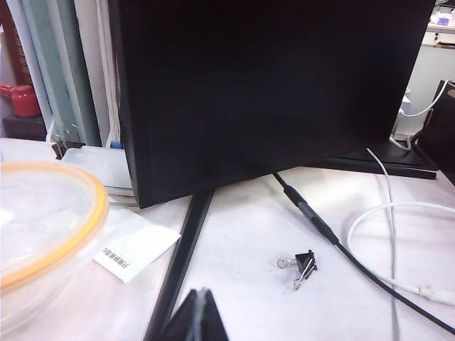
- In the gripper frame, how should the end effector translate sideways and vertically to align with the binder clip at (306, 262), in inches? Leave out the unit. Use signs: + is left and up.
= -2.9, -5.4
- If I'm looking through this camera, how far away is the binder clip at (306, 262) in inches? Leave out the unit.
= 11.7
